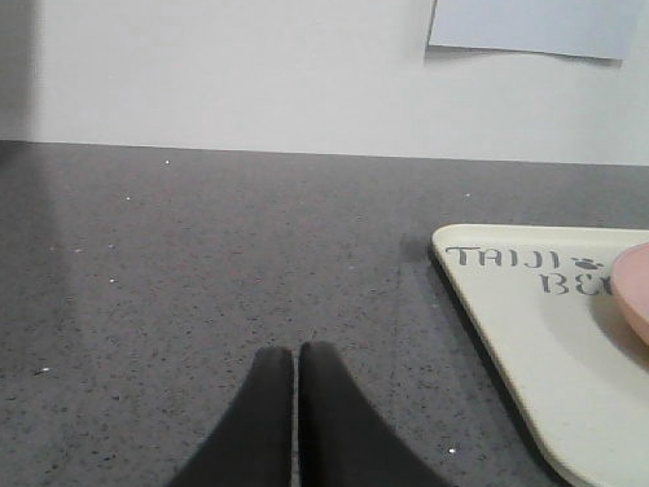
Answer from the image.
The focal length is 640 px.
From the camera, how far is the tray near column 552, row 371?
approx. 33.4 centimeters
What's the camera's distance to the point at column 588, row 332?
approx. 37.4 centimeters
Not the pixel distance, the real one: how far is the tray near column 552, row 371 from the point at column 122, row 376?
approx. 21.4 centimeters
Depth order question: does the point at column 220, row 460 come after the point at column 43, row 384 going away from the camera? (yes/no)
no
